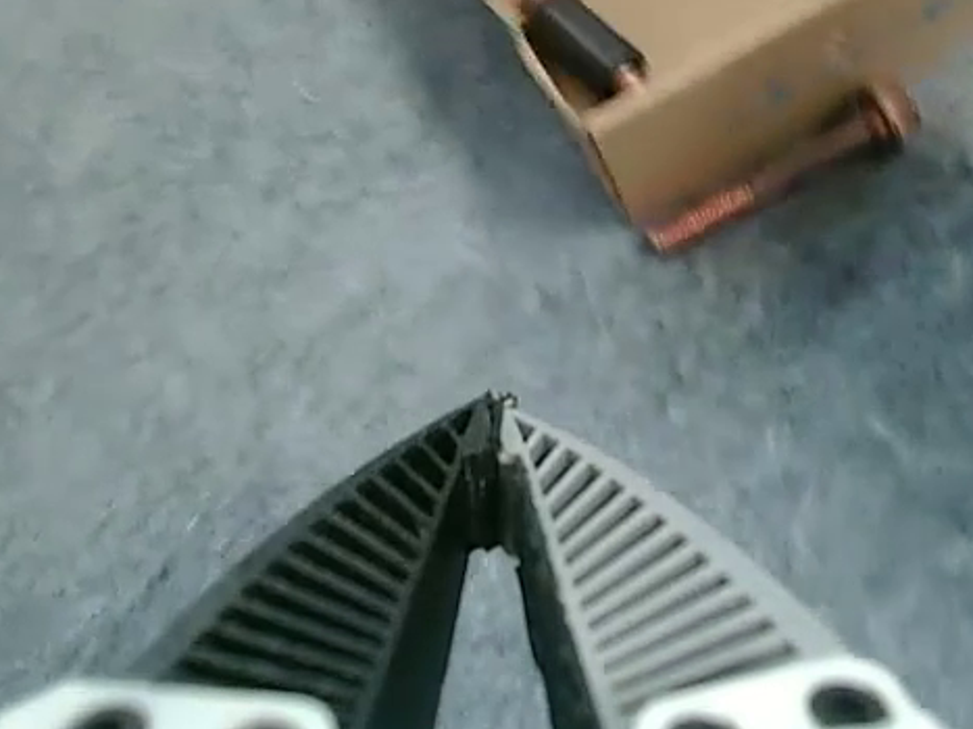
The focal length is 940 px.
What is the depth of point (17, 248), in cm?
32.8
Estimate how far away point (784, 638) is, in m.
0.084
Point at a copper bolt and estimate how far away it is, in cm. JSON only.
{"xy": [884, 117], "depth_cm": 23.6}
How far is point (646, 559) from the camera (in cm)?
9.7
